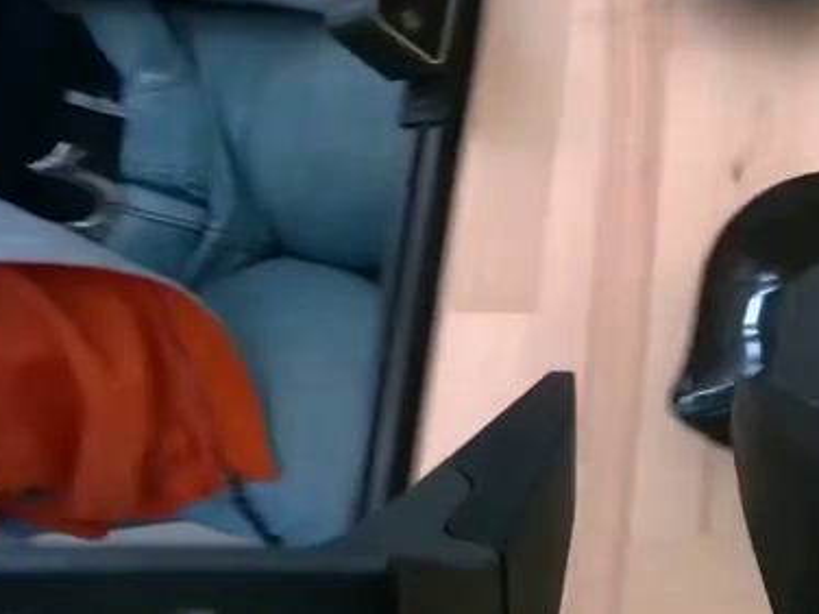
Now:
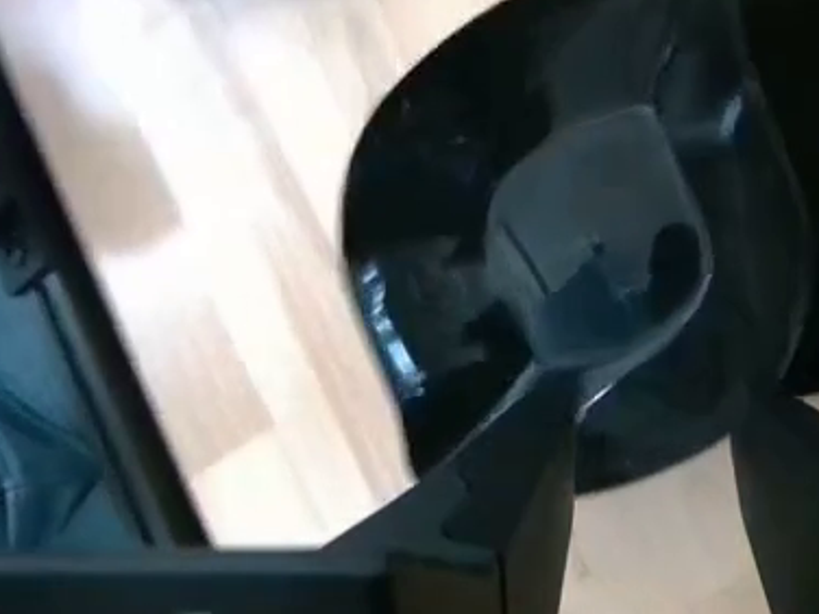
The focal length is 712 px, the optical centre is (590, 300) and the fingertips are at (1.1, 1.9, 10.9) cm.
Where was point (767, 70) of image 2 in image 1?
out of view
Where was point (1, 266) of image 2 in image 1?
[403, 103]
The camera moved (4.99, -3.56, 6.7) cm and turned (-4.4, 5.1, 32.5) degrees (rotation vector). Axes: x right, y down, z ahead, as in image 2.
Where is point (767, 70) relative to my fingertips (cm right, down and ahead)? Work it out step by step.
Same point in image 1: out of view, so can't triangulate
Depth by eye ≈ 10.9 cm
Right of the camera = (x - centre x) · depth / focal length = (767 - 590) · 10.9 / 712 = 2.7 cm
Down from the camera = (y - centre y) · depth / focal length = (70 - 300) · 10.9 / 712 = -3.5 cm
From the fingertips = (right, down, depth) - fingertips = (2.7, -3.5, 10.9) - (1.1, 1.9, 10.9) = (1.6, -5.4, 0.0) cm
Between the fingers? no
